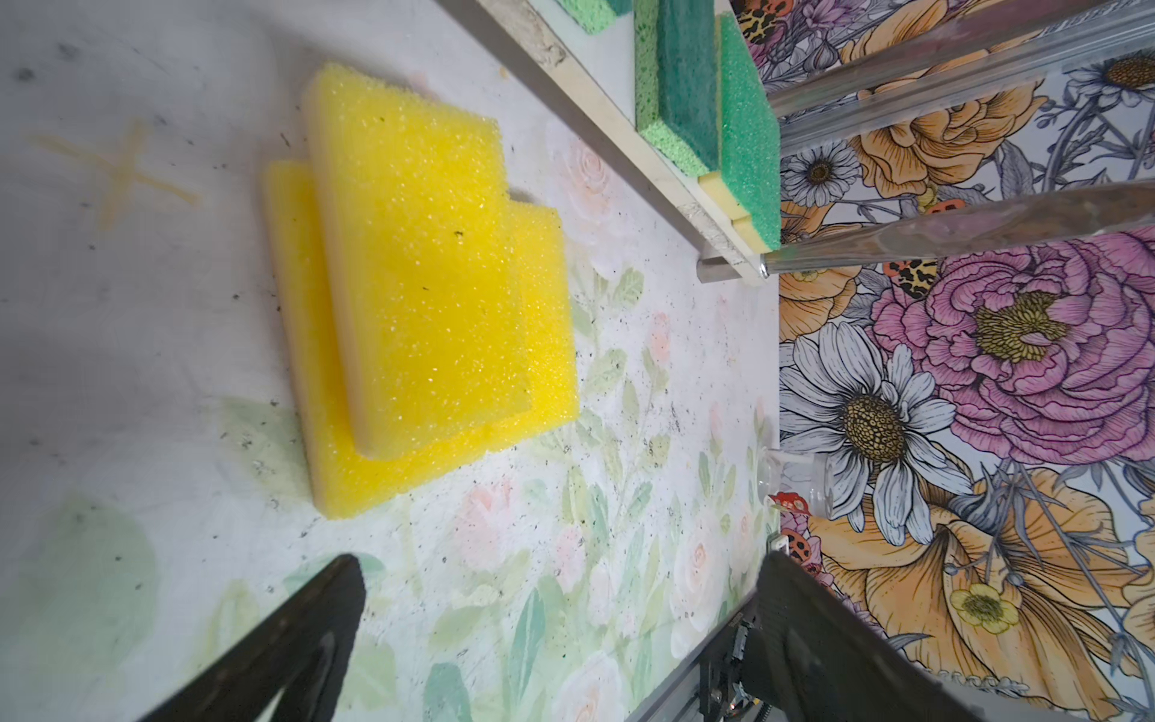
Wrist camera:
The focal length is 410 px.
Query: Does the yellow sponge at (x=406, y=159) sit sideways between the green sponge at (x=675, y=56) and the image's left edge? Return JSON.
Result: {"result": "yes"}
Query: If a caption for this image read 'the green sponge at (x=675, y=56) is on the right, the yellow sponge at (x=406, y=159) is on the left', would the caption contain an error? Return JSON.
Result: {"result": "no"}
